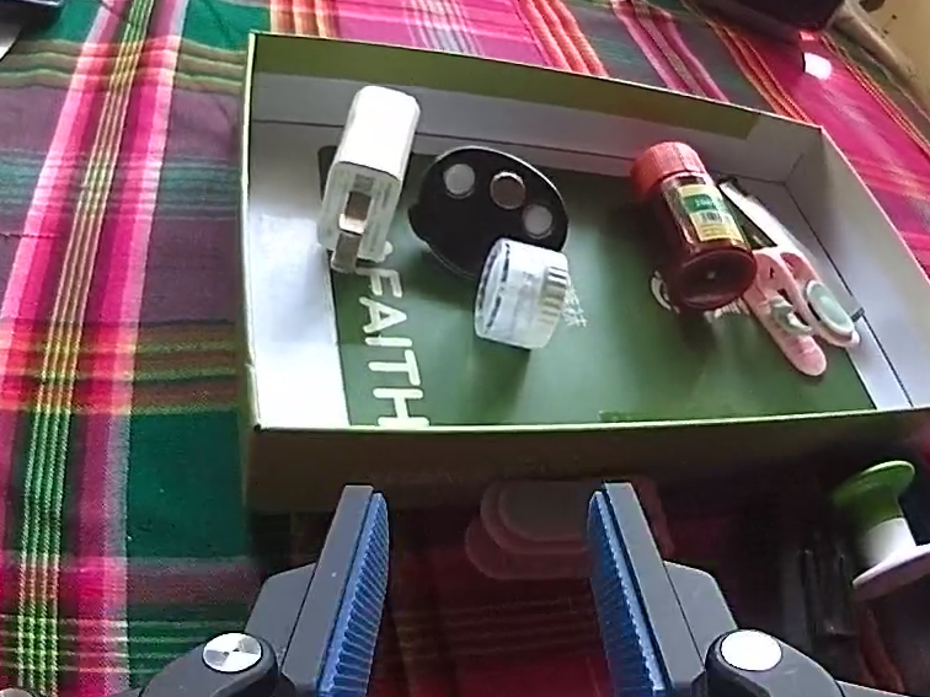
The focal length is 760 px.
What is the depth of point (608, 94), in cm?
27.1
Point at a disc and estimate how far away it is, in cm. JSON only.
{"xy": [493, 205], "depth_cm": 22.4}
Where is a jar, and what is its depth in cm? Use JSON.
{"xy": [518, 291], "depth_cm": 19.5}
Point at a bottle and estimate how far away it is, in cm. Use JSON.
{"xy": [690, 230], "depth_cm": 23.3}
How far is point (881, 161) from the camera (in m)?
0.404
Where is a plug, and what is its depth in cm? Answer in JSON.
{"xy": [370, 178], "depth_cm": 19.7}
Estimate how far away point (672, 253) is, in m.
0.237
